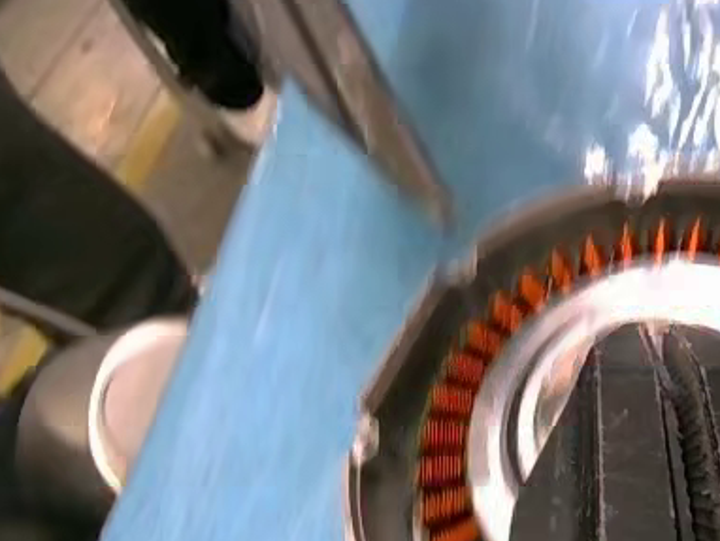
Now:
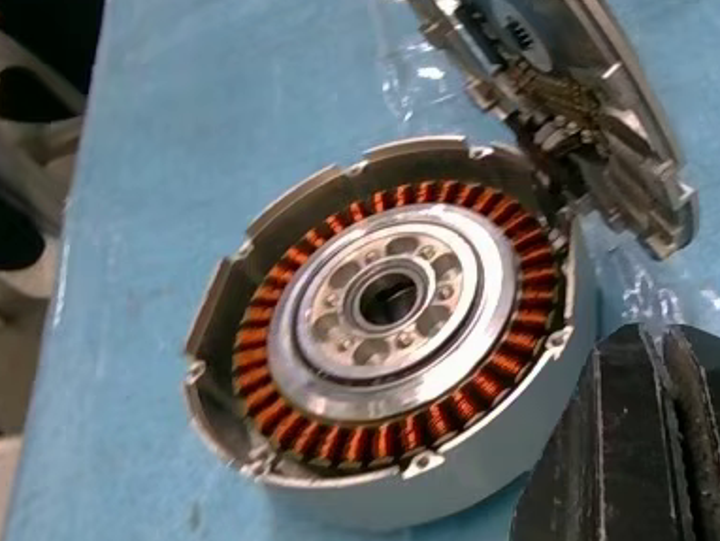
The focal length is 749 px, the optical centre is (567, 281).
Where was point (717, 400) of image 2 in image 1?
on the gripper
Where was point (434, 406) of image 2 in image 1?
out of view
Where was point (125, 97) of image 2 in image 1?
out of view
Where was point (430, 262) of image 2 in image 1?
out of view
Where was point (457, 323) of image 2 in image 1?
out of view
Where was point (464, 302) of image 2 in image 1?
out of view
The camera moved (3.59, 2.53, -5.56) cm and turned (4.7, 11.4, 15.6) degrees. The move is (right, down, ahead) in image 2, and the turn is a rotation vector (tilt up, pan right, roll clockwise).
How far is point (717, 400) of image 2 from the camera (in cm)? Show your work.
In image 1: it moves with the camera, so can't triangulate
Depth by eye: about 7.4 cm
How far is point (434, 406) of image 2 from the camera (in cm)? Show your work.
In image 1: out of view, so can't triangulate
Depth by eye: about 14.4 cm
